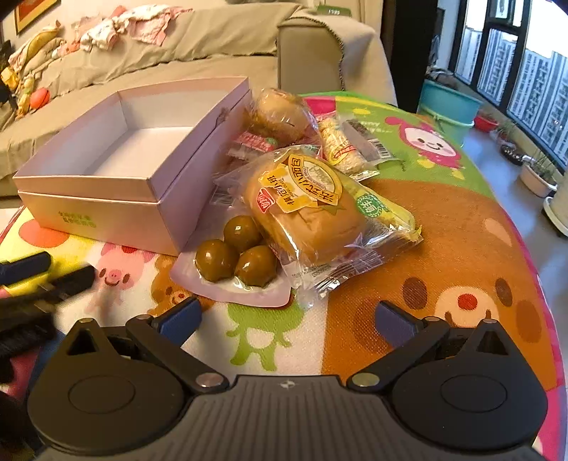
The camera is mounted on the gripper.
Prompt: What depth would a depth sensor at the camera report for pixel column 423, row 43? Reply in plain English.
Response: I'd estimate 76.0 centimetres.

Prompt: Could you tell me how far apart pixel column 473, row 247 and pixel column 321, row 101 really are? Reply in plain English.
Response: That's roughly 28.9 centimetres.

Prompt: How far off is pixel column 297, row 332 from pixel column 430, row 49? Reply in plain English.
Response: Looks like 126.4 centimetres.

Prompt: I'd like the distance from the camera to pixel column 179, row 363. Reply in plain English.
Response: Somewhere near 6.1 centimetres.

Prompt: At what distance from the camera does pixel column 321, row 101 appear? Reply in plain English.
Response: That's 34.8 centimetres.

